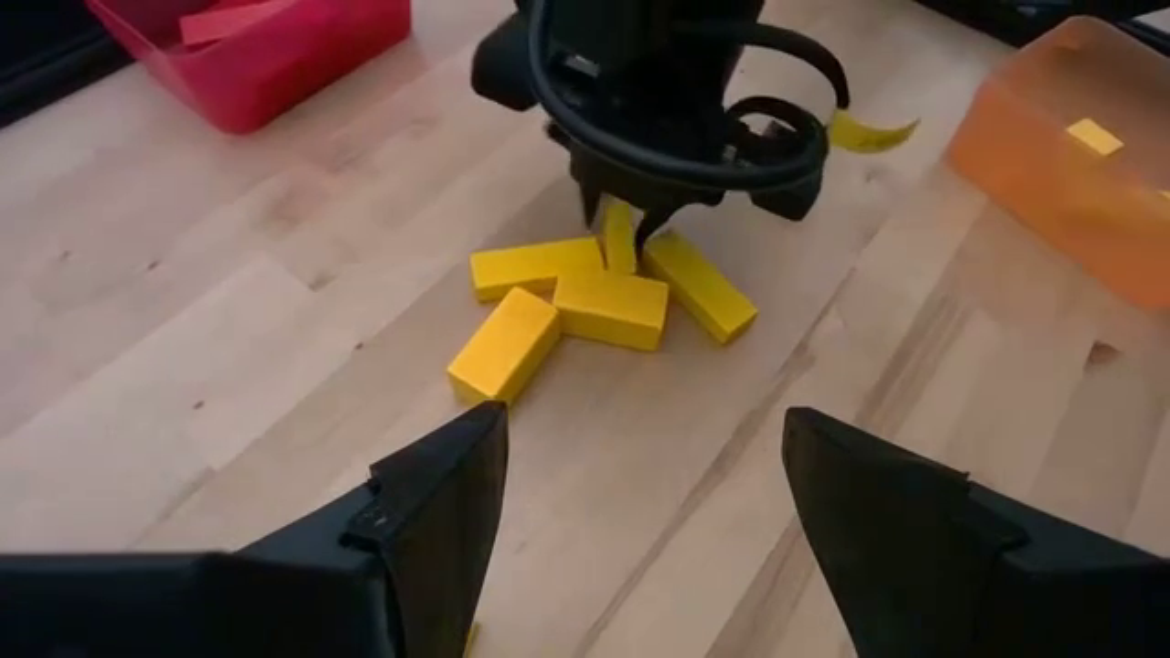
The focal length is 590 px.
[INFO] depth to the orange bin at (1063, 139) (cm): 35
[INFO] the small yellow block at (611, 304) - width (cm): 4
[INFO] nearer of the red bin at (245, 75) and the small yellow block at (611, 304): small yellow block
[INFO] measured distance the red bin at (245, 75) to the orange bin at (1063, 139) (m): 0.51
